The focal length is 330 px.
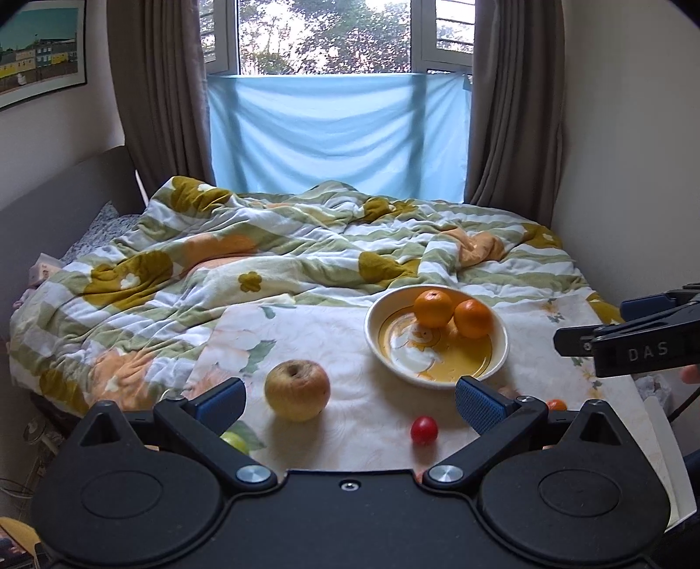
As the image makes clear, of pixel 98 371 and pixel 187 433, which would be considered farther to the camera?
pixel 98 371

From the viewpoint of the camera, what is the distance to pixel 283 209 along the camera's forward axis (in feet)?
3.463

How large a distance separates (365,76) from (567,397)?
1506 mm

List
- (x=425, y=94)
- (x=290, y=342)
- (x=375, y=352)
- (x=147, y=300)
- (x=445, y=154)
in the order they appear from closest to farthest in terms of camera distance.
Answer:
(x=375, y=352)
(x=290, y=342)
(x=147, y=300)
(x=425, y=94)
(x=445, y=154)

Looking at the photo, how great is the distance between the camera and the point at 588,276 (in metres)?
1.046

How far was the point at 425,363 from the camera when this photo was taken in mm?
412

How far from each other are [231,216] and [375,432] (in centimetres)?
88.9

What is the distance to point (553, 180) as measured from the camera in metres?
1.218

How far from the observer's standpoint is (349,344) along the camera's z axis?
0.451 m

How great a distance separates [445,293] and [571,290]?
659 mm

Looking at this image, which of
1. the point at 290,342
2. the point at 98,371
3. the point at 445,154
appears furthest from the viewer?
the point at 445,154

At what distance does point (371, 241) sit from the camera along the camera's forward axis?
1.085 m

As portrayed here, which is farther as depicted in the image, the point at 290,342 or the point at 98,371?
the point at 98,371

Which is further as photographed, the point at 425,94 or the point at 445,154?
the point at 445,154

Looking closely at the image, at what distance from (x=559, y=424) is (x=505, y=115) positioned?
4.906 feet

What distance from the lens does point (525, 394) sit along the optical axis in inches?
14.51

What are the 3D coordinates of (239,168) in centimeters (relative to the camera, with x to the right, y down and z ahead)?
(-58.4, -72.1, 154.4)

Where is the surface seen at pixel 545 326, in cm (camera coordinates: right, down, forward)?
(32.0, 3.4, 46.8)

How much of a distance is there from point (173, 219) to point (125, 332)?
1.611 ft

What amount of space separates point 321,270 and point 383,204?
1.741 feet

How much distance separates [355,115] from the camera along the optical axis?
1.375m

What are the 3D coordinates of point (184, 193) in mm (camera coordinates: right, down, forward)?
(-613, -417, 1051)

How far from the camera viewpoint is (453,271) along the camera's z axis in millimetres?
919
